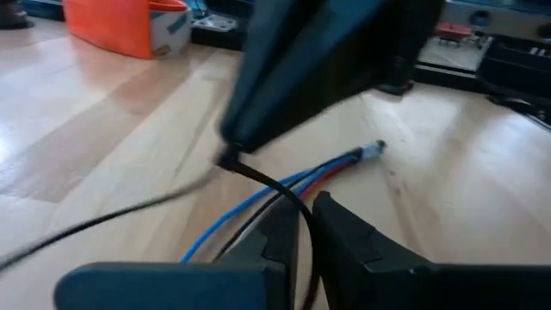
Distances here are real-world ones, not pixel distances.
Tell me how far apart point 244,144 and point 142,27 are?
0.940ft

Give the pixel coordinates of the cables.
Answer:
(284, 184)

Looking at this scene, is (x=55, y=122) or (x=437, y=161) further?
(x=437, y=161)

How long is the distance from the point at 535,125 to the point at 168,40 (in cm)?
45.5

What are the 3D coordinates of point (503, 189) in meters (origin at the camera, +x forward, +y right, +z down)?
(0.200, 0.164, 0.024)

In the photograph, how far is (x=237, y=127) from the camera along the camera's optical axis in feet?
0.28

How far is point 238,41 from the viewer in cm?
40.1

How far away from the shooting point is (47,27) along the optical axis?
1.182 ft

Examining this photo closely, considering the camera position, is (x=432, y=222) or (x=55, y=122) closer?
(x=432, y=222)

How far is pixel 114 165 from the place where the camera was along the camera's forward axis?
0.512 feet

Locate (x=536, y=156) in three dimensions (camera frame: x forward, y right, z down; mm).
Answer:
(258, 243, -1)

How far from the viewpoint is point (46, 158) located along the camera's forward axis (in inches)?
6.01

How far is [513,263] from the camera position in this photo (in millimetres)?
141

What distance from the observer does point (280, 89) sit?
8.8 cm

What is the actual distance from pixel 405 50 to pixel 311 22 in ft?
0.13

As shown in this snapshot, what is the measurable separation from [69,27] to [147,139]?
0.29m

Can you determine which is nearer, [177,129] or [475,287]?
[475,287]

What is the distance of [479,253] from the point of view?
0.468 ft
